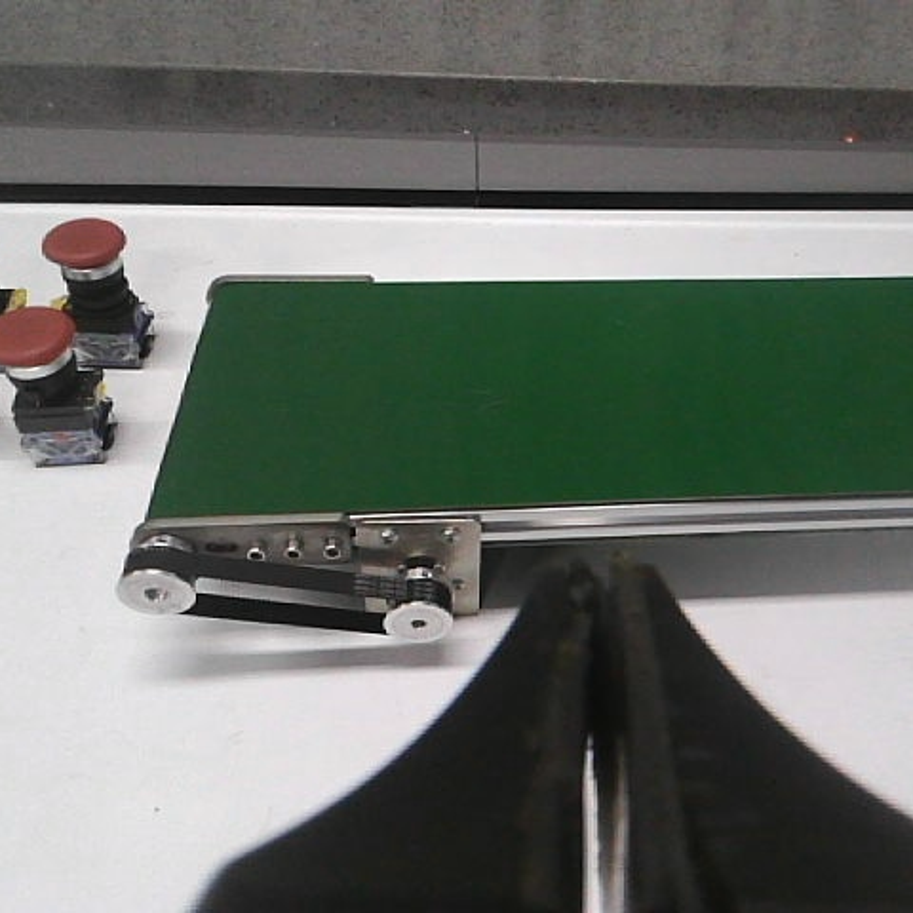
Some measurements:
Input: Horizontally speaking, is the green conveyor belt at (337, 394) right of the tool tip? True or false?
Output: False
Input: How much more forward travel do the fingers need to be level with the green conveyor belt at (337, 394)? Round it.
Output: 12 inches
